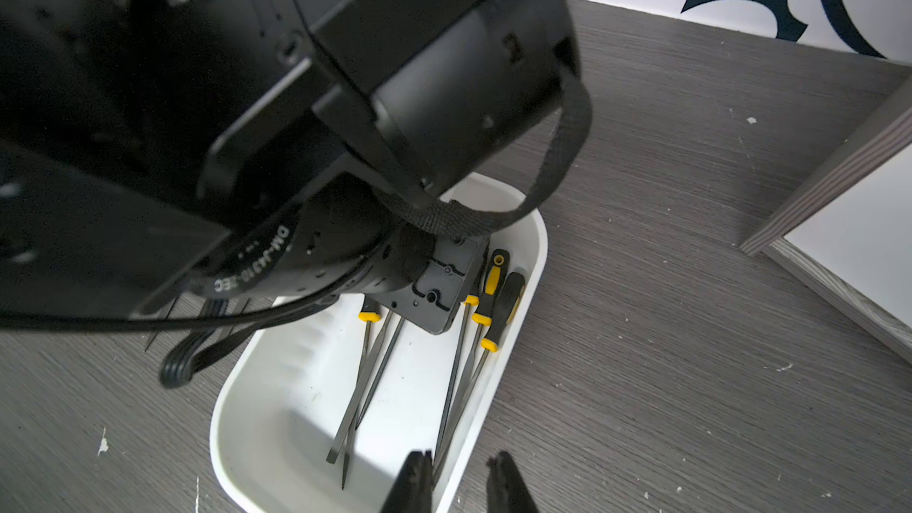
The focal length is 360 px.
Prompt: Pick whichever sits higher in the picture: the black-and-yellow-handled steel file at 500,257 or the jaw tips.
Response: The black-and-yellow-handled steel file at 500,257.

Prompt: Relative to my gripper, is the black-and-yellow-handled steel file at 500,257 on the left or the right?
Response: Right.

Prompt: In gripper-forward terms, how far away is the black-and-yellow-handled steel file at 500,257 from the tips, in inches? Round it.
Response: 8 inches.

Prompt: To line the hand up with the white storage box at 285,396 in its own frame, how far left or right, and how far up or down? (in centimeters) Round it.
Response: Left 14 centimeters, then down 12 centimeters.

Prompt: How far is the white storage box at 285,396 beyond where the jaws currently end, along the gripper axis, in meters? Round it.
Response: 0.14 meters.

